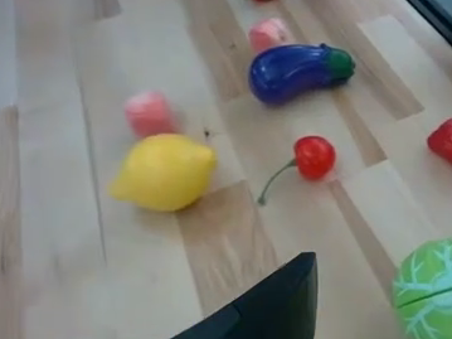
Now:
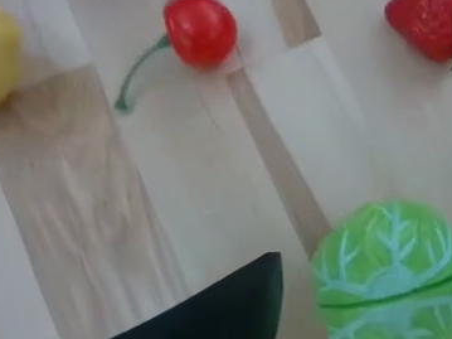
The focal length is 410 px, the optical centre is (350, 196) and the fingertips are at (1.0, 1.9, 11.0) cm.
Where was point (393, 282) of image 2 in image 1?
[447, 280]
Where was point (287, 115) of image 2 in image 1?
[367, 205]
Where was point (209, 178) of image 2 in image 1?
[316, 244]
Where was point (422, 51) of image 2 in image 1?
out of view
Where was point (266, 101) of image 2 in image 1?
[353, 197]
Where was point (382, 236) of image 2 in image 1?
[438, 253]
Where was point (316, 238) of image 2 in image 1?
[391, 281]
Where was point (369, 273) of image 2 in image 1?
[431, 276]
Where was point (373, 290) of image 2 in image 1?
[435, 286]
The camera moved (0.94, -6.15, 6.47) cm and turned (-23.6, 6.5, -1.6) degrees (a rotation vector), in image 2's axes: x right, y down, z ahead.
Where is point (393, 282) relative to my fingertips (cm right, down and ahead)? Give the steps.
Match in image 1: (447, 280)
Lens distortion: small
Corrected for the turn = (447, 280) rotated by (23.6, -6.5, 1.6) degrees = (398, 111)
Parallax in y = 111 − 282 = -171 px
Pixels from centre = 111 − 196 = -85 px
Depth = (focal length × move down − pixels from centre × move ahead) / parallax = (410 × (-6.15) − (-85) × 6.47) / (-171) = (-2521.5 − (-549.95)) / (-171) = -1971.55 / (-171) = 11.5 cm
Right of the camera = (x − centre x) × depth / focal length = (393 − 350) × 11.5 / 410 = 1.2 cm
Down from the camera = (y − centre y) × depth / focal length = (282 − 196) × 11.5 / 410 = 2.4 cm
Offset = (right, down, depth) − fingertips = (1.2, 2.4, 11.5) − (1.0, 1.9, 11.0) = (0.2, 0.5, 0.5) cm
Between the fingers? yes
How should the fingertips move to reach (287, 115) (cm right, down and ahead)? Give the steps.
Match in image 1: (367, 205)
Lens distortion: small
Corrected for the turn = (367, 205) rotated by (23.6, -6.5, 1.6) degrees = (321, 27)
Parallax in y = 27 − 115 = -88 px
Pixels from centre = 27 − 196 = -169 px
Depth = (focal length × move down − pixels from centre × move ahead) / parallax = (410 × (-6.15) − (-169) × 6.47) / (-88) = (-2521.5 − (-1093.43)) / (-88) = -1428.07 / (-88) = 16.2 cm
Right of the camera = (x − centre x) × depth / focal length = (287 − 350) × 16.2 / 410 = -2.5 cm
Down from the camera = (y − centre y) × depth / focal length = (115 − 196) × 16.2 / 410 = -3.2 cm
Offset = (right, down, depth) − fingertips = (-2.5, -3.2, 16.2) − (1.0, 1.9, 11.0) = (-3.5, -5.1, 5.2) cm
Between the fingers? no
